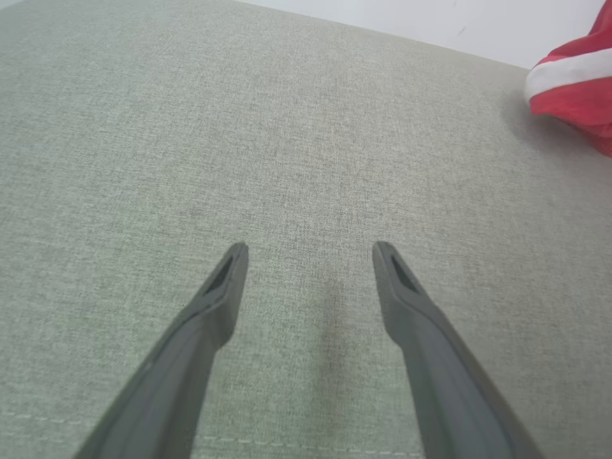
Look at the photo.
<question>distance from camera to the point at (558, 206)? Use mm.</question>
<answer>193</answer>
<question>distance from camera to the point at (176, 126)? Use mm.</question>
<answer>179</answer>
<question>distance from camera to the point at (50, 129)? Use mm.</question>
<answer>164</answer>
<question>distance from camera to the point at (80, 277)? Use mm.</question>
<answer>128</answer>
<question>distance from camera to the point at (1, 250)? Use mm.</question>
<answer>128</answer>
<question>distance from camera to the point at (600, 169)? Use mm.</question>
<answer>228</answer>
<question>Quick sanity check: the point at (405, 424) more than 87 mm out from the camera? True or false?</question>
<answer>True.</answer>
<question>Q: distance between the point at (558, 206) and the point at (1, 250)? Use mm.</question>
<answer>302</answer>
